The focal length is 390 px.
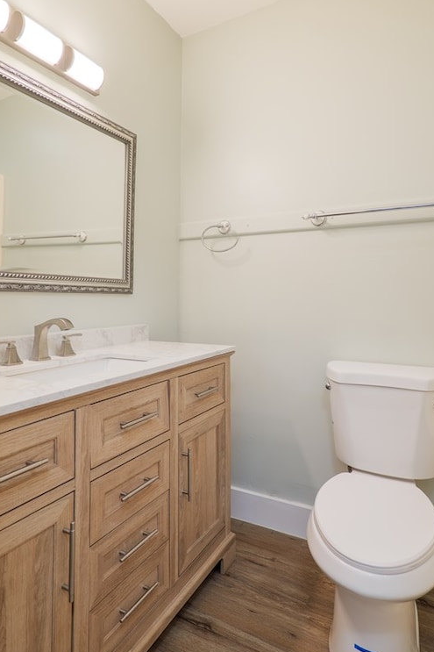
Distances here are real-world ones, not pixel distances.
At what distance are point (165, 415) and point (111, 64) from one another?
4.82 ft

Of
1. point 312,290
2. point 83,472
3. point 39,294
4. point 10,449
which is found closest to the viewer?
point 10,449

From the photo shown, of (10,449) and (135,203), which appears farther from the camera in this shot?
(135,203)

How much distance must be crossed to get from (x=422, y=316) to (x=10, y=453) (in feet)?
4.77

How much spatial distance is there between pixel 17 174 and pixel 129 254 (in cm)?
57

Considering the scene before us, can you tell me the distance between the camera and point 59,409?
0.91 m

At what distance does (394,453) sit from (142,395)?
93 centimetres

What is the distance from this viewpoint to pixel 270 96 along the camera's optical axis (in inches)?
69.9

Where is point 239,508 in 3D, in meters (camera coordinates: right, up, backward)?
(0.12, -0.89, -2.00)

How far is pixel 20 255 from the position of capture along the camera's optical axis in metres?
1.32

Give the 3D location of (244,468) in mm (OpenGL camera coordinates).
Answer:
(139, -695, -1994)

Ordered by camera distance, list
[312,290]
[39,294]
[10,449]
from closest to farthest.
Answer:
[10,449] → [39,294] → [312,290]

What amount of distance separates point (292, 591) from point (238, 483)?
0.56m

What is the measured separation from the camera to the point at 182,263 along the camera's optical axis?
209cm

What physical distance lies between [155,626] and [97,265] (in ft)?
4.04

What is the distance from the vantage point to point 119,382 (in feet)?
3.42

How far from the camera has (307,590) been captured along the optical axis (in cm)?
154

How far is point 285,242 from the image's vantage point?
1783 mm

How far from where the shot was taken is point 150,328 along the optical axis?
1.91 metres

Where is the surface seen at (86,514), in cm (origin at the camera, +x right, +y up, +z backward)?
(-31, -45, -99)

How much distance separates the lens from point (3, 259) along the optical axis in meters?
1.27

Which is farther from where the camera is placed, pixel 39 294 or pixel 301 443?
pixel 301 443
